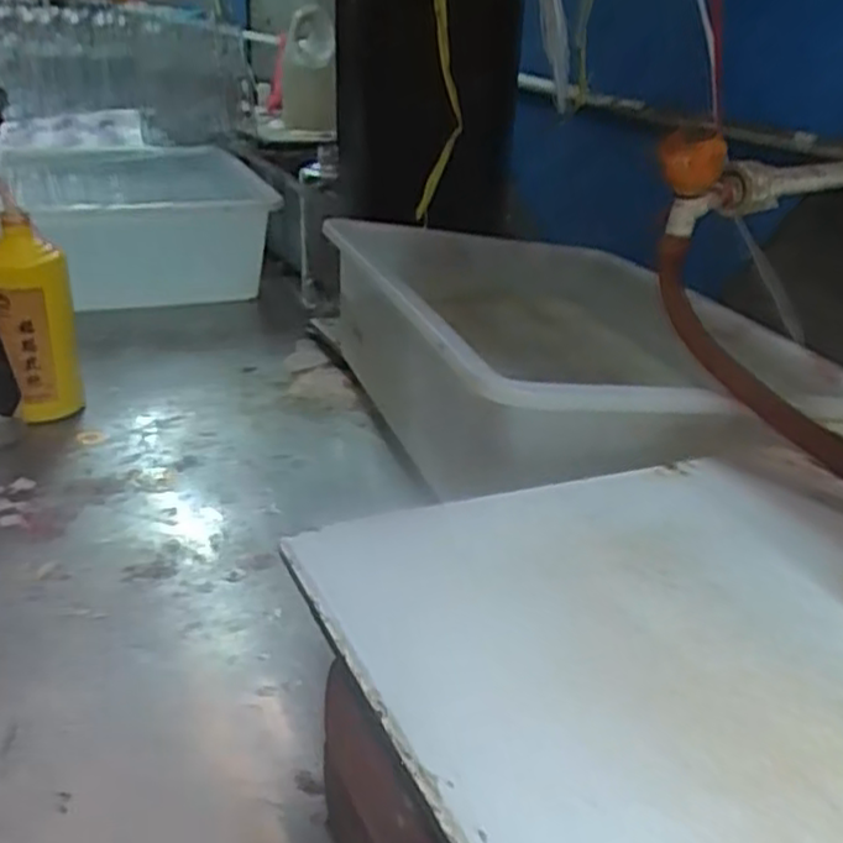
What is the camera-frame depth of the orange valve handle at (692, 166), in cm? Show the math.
Edge pixels: (692, 127), (692, 197)
Real span across the line of sight: about 4.9 cm
Span in pixels = 197 - 127 = 70 px
Focal length: about 840 px
Distance from the camera = focal length * real span / span in pixels = 840 * 4.9 / 70 = 58.8 cm
